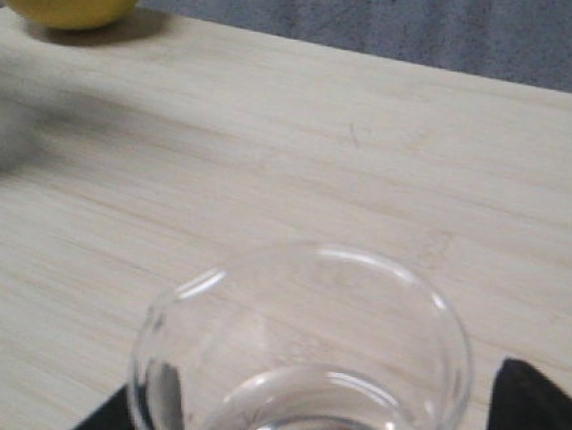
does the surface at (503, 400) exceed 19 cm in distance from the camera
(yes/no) no
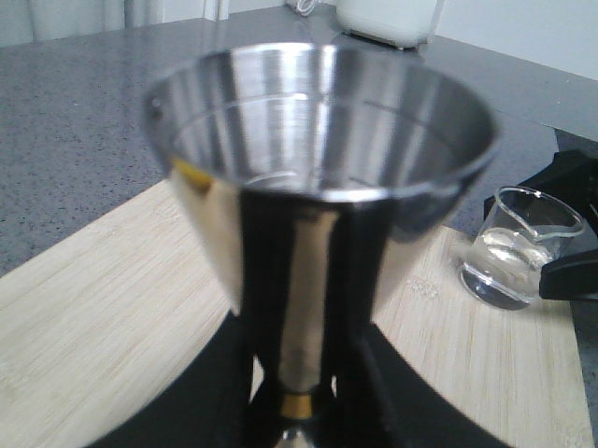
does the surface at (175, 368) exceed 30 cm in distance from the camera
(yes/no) no
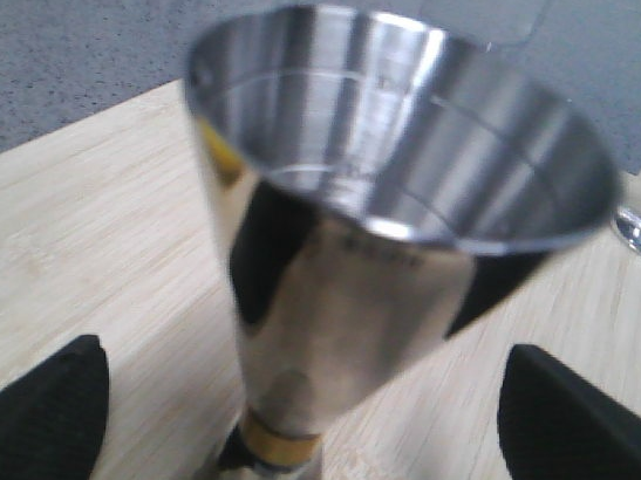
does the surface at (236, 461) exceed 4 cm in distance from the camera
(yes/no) yes
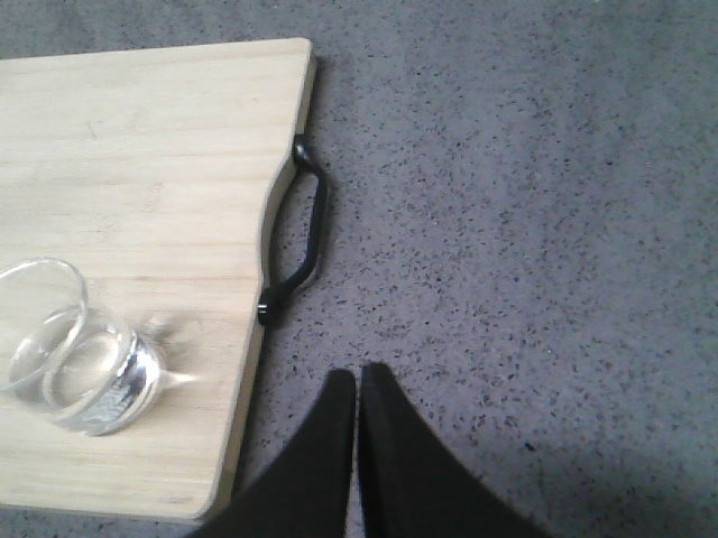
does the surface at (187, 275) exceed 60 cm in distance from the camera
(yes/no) no
